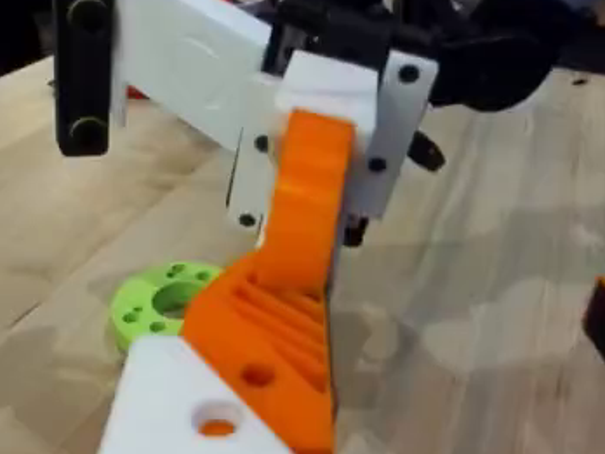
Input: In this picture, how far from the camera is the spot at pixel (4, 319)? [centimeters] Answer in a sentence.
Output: From where the picture was taken, the spot at pixel (4, 319) is about 41.2 centimeters away.
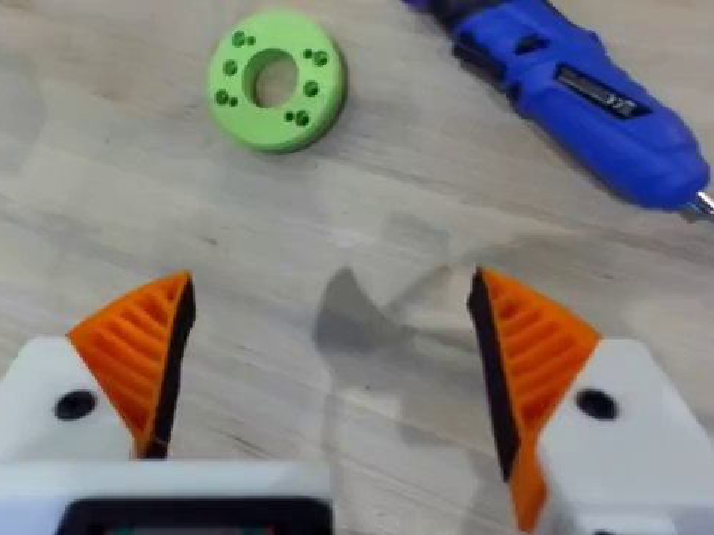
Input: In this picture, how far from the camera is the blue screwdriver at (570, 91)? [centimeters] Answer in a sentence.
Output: From where the picture was taken, the blue screwdriver at (570, 91) is about 28.5 centimeters away.
